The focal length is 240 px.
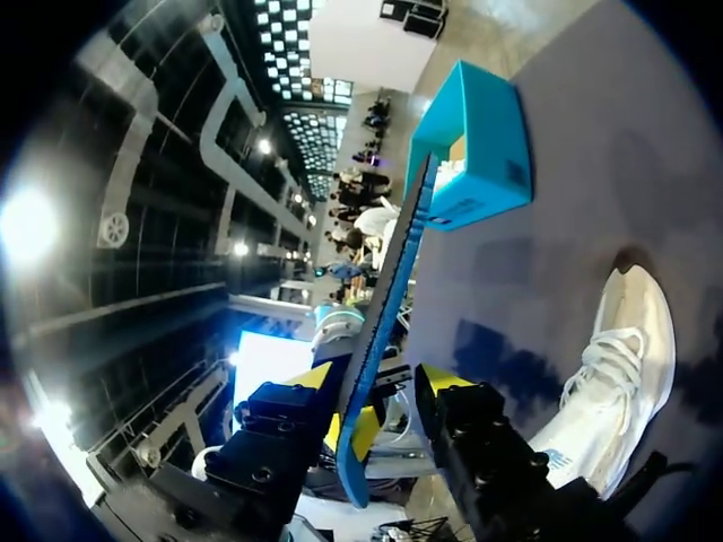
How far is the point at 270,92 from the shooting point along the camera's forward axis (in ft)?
16.28

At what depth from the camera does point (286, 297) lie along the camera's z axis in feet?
22.53

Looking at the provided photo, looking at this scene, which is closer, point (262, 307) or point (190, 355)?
point (190, 355)

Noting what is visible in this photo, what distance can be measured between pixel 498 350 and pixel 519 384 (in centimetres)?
8.4

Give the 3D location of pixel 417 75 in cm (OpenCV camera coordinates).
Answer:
(94.0, -474.7, 400.9)

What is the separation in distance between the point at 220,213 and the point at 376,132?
4839 mm

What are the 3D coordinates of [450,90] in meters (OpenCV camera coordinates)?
(0.170, -0.436, 0.409)

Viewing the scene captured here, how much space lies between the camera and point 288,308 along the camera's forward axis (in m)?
6.00

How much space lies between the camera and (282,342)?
1812 millimetres

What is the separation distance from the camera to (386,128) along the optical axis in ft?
19.05

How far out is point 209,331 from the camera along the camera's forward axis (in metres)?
4.98

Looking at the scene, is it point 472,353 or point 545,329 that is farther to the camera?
point 472,353

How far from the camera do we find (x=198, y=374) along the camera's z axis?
14.676 feet

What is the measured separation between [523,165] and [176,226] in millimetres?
5559

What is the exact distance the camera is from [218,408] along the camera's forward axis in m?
5.04

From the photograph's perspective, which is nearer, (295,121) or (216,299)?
(216,299)

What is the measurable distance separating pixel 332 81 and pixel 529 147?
6982 millimetres

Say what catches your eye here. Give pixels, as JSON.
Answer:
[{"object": "insole", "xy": [390, 283]}, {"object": "shoe", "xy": [621, 361]}]
